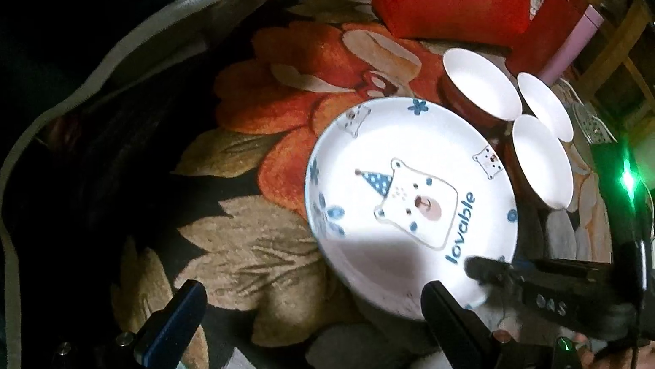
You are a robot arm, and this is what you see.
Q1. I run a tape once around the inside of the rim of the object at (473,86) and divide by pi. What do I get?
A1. 10.0 centimetres

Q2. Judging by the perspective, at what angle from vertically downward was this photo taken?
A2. 24°

